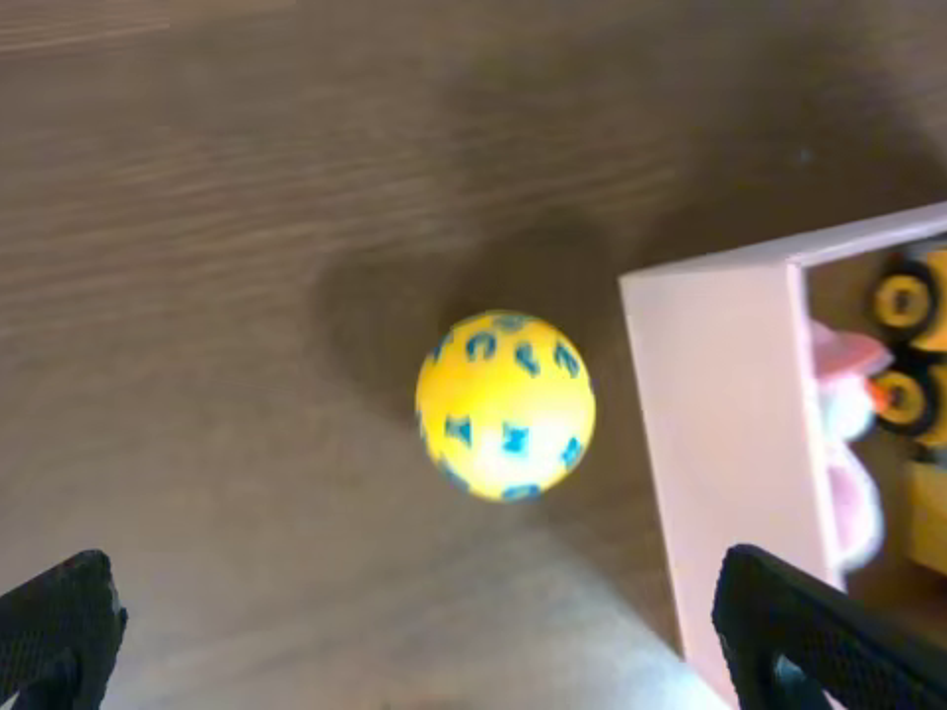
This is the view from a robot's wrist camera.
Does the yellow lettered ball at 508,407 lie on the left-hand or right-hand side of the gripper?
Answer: right
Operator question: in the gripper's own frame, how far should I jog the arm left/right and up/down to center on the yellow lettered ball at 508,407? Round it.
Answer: 0.03 m to the right, 0.03 m down
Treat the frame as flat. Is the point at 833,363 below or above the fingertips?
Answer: above
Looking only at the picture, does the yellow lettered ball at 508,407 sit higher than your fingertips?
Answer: yes
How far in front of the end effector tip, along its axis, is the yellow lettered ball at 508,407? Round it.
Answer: 0.11 m
